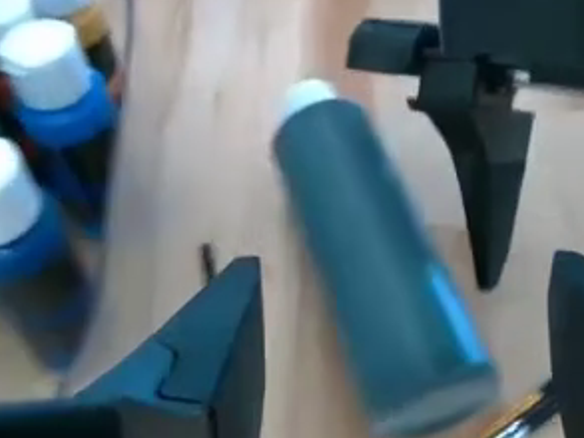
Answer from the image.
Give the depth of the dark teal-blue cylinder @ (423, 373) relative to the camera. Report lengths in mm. 208mm
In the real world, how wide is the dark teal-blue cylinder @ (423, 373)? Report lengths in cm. 4.2cm
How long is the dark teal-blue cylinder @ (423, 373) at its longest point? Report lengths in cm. 15.3cm
